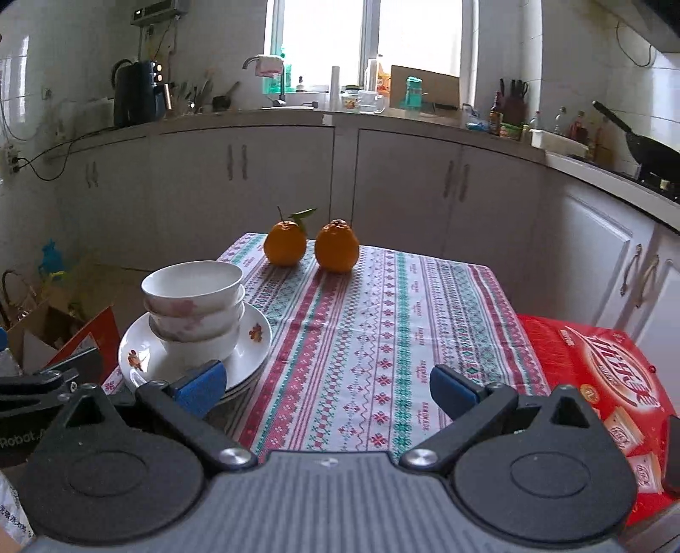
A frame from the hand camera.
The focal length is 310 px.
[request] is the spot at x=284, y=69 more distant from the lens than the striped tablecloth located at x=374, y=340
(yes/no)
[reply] Yes.
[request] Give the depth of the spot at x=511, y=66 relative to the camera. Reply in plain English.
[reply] Approximately 44.0 inches.
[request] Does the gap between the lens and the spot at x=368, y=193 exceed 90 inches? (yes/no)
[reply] No.
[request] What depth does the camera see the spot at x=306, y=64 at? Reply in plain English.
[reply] Approximately 53.4 inches.
